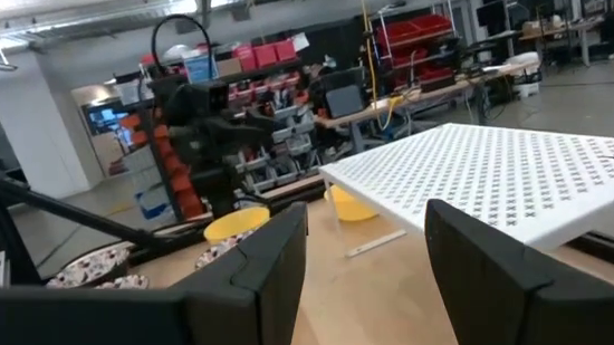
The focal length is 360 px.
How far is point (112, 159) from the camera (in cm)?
511.9
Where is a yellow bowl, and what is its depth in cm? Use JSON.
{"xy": [246, 219], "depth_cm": 63.4}
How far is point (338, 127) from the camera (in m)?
2.711
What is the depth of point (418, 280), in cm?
42.4
